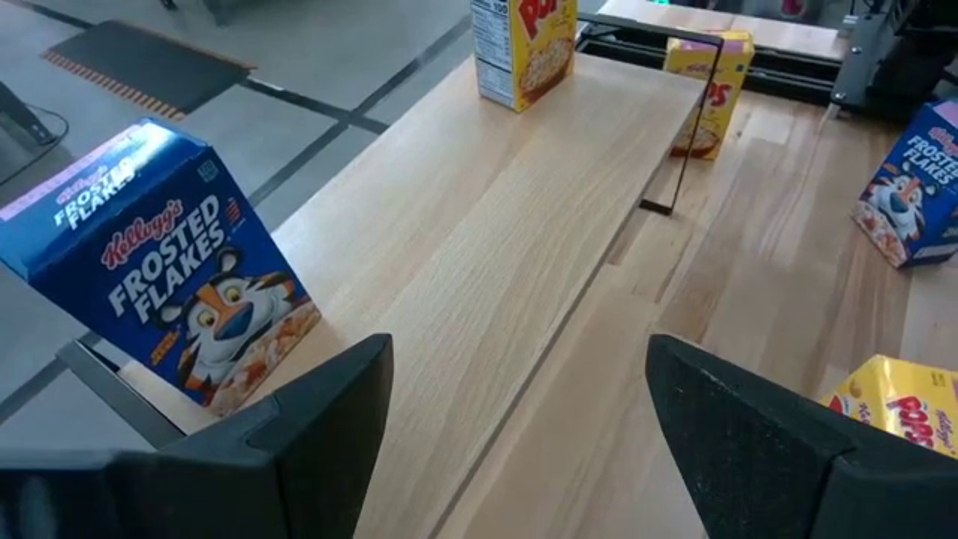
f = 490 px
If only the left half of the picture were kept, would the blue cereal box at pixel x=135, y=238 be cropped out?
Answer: no
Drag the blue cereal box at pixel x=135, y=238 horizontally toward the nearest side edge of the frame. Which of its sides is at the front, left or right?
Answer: left
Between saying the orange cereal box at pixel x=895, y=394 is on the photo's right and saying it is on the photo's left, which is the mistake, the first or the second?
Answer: the second
